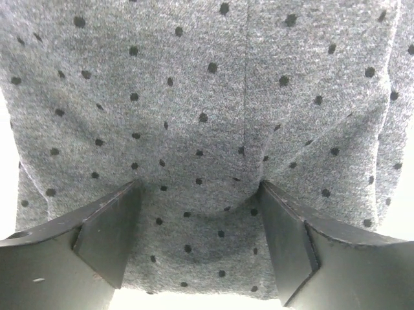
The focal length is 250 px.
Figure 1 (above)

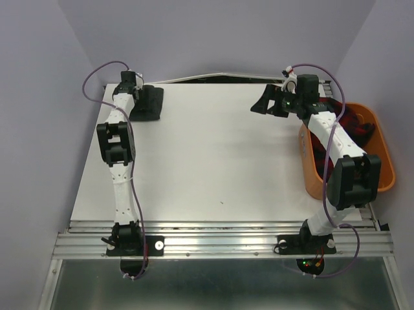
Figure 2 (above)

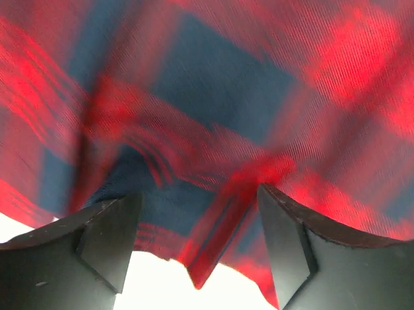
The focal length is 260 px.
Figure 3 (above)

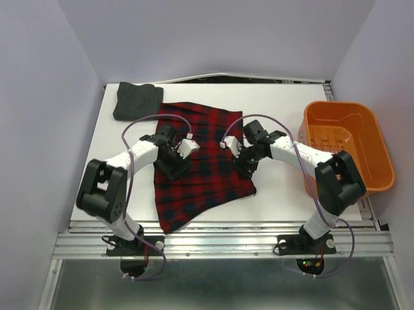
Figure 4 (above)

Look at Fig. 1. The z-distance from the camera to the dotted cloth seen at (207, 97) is 0.12 metres.
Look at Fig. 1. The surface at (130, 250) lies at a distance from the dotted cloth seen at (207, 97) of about 0.09 metres.
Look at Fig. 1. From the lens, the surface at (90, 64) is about 0.12 metres away.
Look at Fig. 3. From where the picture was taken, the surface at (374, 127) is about 0.13 metres away.
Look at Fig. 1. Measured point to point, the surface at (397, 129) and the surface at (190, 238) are 0.12 metres apart.
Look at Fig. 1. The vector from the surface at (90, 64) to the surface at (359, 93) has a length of 0.13 metres.
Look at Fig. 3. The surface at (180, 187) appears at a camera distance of 0.15 metres.
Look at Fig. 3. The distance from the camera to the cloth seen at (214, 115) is 0.13 metres.
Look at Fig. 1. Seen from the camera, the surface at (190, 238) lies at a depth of 0.14 metres.
